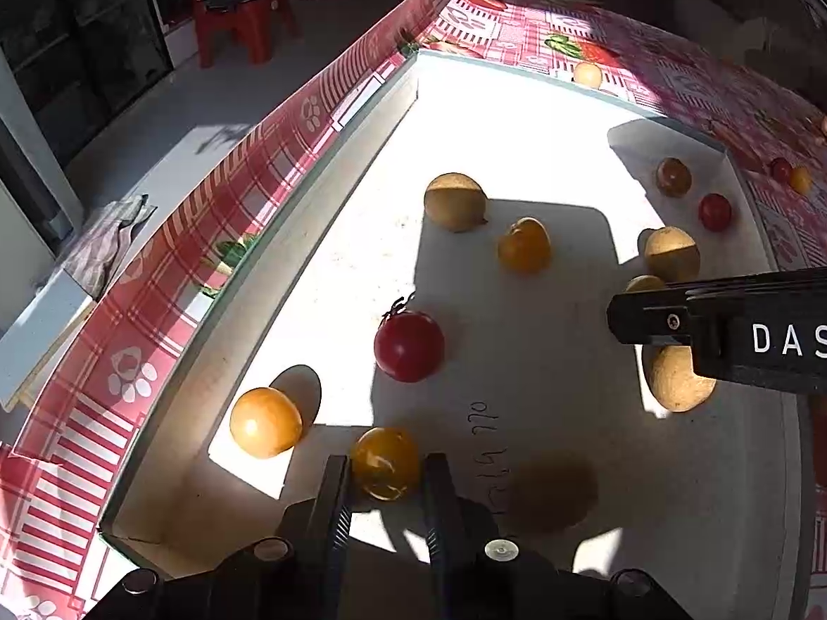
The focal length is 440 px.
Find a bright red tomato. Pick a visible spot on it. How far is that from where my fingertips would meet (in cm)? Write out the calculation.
Where the fingertips would meet: at (388, 469), depth ~ 13.1 cm
Bright red tomato: at (409, 346), depth ~ 13.2 cm
Forward = object depth - fingertip depth = 13.2 - 13.1 = 0.1 cm
Right of the fingertips ~ 0.7 cm
Down from the fingertips ~ -3.8 cm
Total distance = sqrt(forward**2 + right**2 + down**2) = sqrt(0.1**2 + 0.7**2 + (-3.8)**2) = 3.9 cm
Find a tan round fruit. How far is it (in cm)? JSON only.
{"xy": [675, 384], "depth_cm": 12.6}
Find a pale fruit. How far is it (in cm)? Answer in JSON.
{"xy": [452, 200], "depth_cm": 16.4}
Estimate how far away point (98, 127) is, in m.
1.278
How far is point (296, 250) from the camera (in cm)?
16.4
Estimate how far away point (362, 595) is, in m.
0.112
